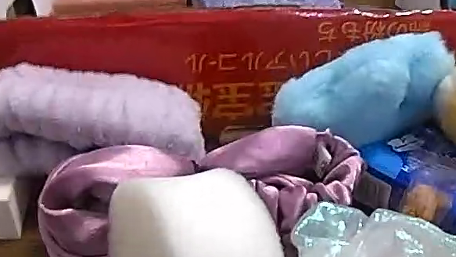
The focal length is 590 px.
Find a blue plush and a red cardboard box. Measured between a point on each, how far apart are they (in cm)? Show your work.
Blue plush: at (375, 92), depth: about 22.4 cm
Red cardboard box: at (231, 56), depth: about 26.7 cm
Gap across the image: about 6.5 cm
Depth gap = 26.7 - 22.4 = 4.3 cm
Distance = sqrt(gap across the image^2 + depth gap^2) = sqrt(6.5^2 + 4.3^2) = 7.8 cm
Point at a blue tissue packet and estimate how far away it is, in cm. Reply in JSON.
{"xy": [418, 173], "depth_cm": 22.5}
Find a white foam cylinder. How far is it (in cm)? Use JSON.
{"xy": [192, 240], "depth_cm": 13.7}
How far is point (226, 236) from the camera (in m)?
0.142
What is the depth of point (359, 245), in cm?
15.4
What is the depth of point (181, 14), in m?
0.255
